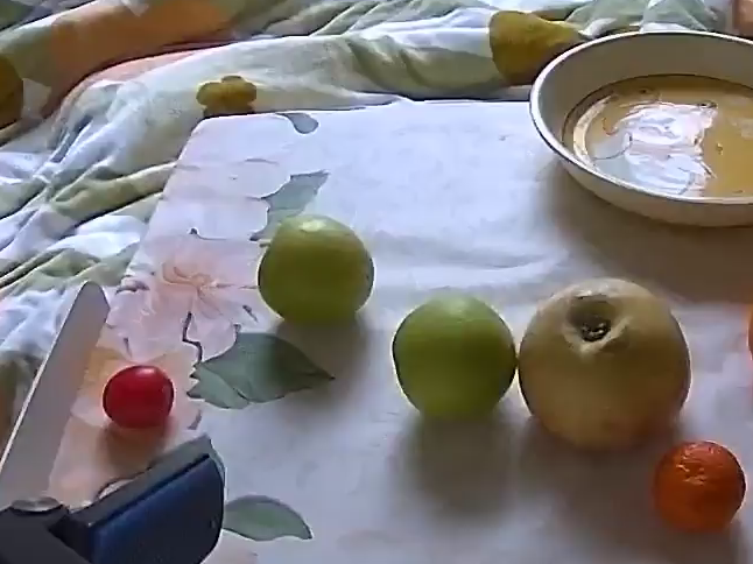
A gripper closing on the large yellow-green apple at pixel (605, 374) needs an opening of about 68 millimetres.
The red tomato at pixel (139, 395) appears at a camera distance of 361 millimetres.
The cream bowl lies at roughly 554 millimetres from the camera.
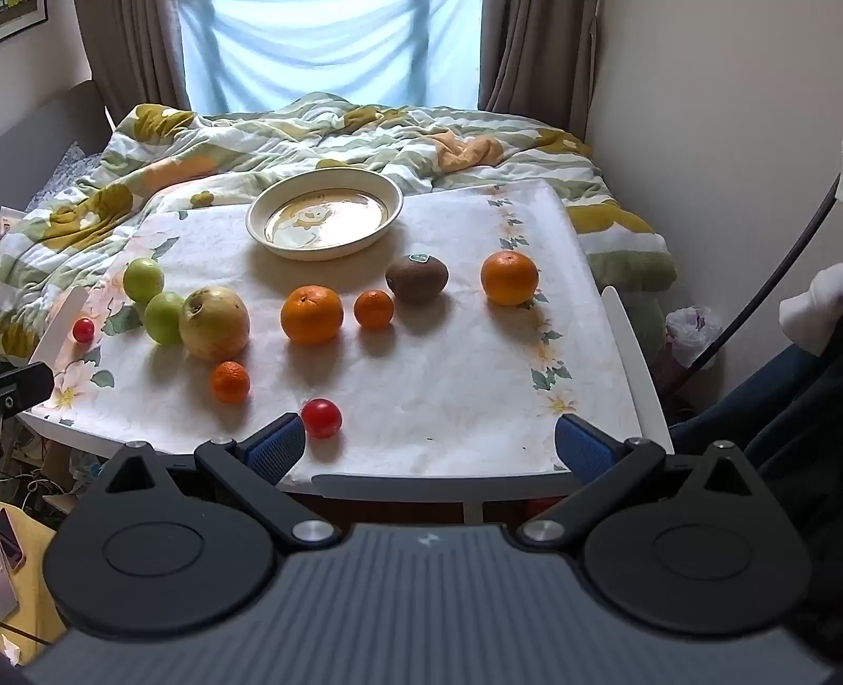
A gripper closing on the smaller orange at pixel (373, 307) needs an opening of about 37 millimetres.
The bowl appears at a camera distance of 485 millimetres.
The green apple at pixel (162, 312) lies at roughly 319 millimetres from the camera.
